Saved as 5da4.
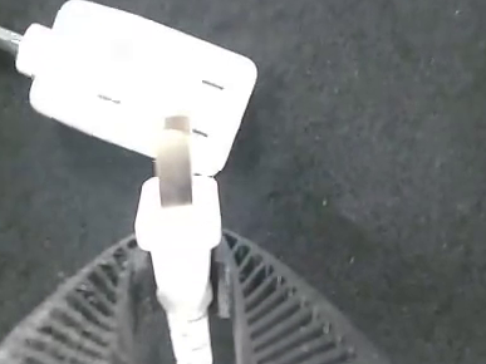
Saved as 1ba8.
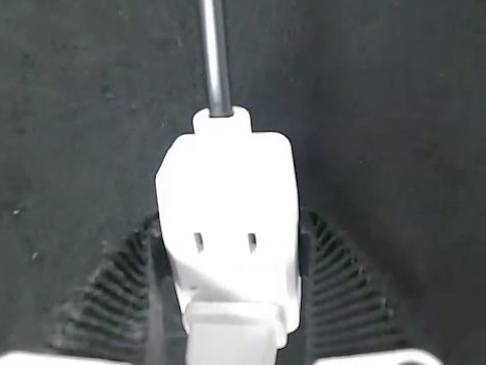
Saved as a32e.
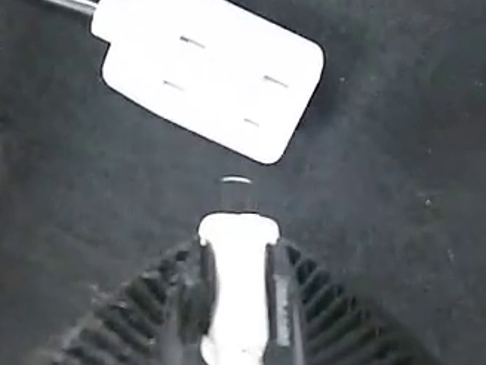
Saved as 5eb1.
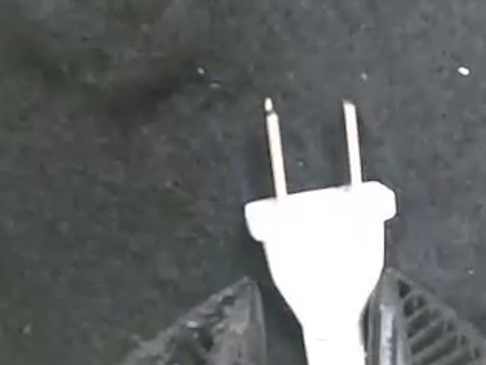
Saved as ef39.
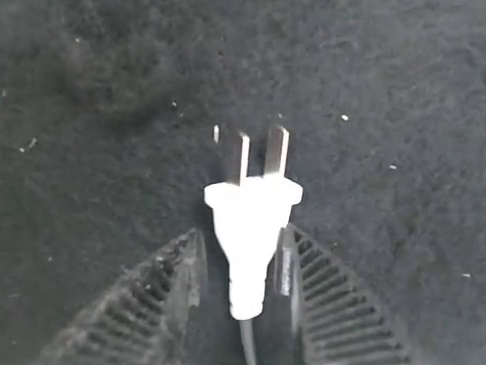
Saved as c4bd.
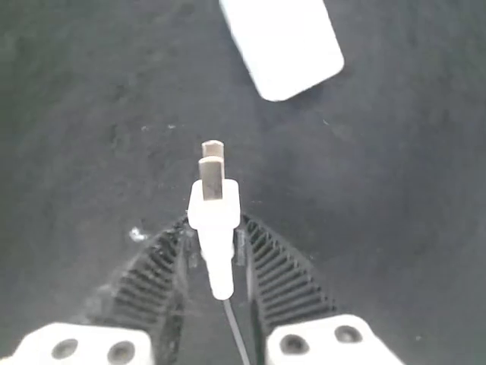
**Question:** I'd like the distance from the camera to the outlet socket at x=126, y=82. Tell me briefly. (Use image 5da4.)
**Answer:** It's 13.2 centimetres away.

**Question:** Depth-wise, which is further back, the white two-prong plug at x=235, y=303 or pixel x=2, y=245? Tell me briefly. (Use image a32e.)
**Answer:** It would be pixel x=2, y=245.

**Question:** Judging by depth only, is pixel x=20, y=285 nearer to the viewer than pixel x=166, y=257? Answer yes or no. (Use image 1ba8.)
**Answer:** no

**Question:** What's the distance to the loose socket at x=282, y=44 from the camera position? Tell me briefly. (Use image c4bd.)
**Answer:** 12.0 centimetres.

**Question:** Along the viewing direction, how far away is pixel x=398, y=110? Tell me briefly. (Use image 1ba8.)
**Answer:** I'd say 13.3 centimetres.

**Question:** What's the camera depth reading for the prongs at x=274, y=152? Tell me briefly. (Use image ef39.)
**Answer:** Around 12.2 centimetres.

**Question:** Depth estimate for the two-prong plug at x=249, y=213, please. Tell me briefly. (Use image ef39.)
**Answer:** The depth is 11.4 centimetres.

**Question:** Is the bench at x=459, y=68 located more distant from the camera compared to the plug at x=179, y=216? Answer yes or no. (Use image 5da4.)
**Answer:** yes

